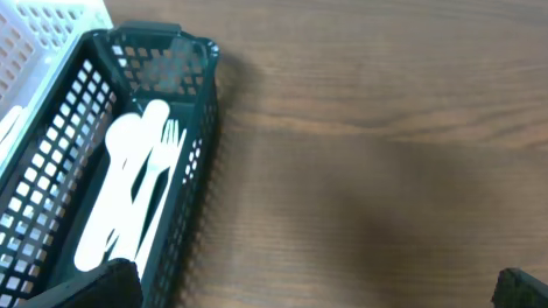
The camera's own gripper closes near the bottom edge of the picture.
how far is the black basket at (x=137, y=63) in front of gripper along the direction its pointing
[cm] Return JSON. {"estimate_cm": 28.9}
How far would my fingertips travel in a straight line to get to the fork at (x=166, y=151)? [cm] Return JSON. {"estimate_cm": 30.3}
sideways + vertical offset from gripper axis to the black basket at (x=137, y=63)
[cm] Return JSON. Positive means left and up. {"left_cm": 17.0, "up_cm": 0.1}
